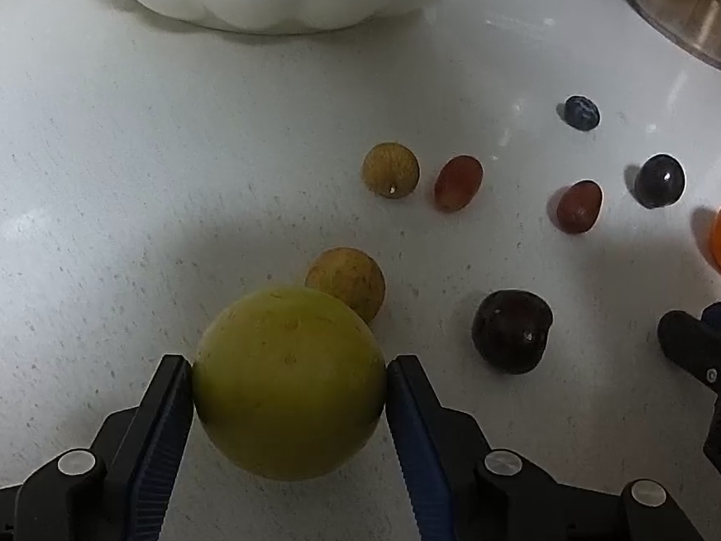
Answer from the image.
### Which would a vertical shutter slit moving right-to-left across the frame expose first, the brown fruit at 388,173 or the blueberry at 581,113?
The blueberry.

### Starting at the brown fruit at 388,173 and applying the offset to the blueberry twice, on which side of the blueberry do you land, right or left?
Right.

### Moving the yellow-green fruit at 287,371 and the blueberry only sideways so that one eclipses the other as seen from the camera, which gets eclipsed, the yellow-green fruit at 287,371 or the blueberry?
The blueberry.

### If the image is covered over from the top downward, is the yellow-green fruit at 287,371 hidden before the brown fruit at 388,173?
No.

